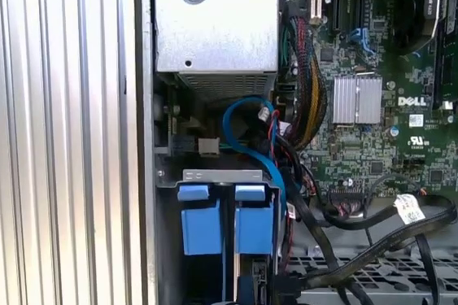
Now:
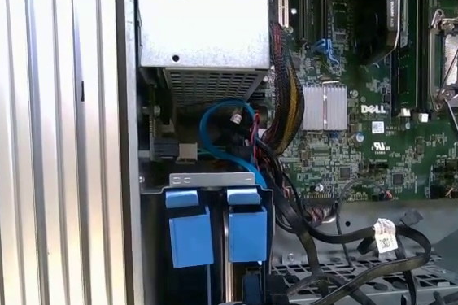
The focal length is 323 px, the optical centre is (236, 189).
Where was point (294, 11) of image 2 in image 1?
[328, 0]
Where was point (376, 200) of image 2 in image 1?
hidden
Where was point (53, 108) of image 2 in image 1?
[99, 101]
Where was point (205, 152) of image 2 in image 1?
[227, 146]
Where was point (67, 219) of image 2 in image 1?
[110, 202]
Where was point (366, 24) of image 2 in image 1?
[404, 12]
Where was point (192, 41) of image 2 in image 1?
[203, 47]
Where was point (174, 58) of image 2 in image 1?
[187, 63]
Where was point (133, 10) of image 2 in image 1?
[149, 20]
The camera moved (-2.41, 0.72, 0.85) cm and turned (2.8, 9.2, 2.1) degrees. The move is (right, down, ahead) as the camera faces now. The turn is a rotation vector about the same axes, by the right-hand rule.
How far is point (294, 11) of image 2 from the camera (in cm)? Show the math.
Match in image 1: (328, 0)
Lens distortion: small
Corrected for the turn = (328, 0) rotated by (-2.8, -9.2, -2.1) degrees = (266, 24)
Disparity in x = 266 - 294 = -28 px
Pixels from centre = 266 - 236 = 30 px
Depth = (focal length * move right - pixels from centre * move ahead) / disparity = (323 * (-2.41) - 30 * 0.85) / (-28) = (-778.43 - 25.5) / (-28) = -803.93 / (-28) = 28.7 cm
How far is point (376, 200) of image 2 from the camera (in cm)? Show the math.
Match in image 1: hidden, so can't triangulate
Depth: about 32.4 cm
